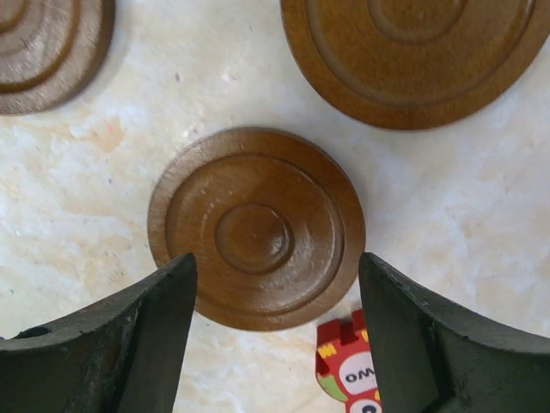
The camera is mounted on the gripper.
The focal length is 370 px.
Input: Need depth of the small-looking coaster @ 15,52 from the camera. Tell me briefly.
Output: Depth: 16.7 centimetres.
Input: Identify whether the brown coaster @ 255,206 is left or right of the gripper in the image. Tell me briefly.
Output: Hmm, left.
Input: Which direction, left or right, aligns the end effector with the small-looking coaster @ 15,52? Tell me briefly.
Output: Left, I think.
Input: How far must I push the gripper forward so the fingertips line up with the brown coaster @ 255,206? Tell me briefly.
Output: 3.9 centimetres from the fingertips.
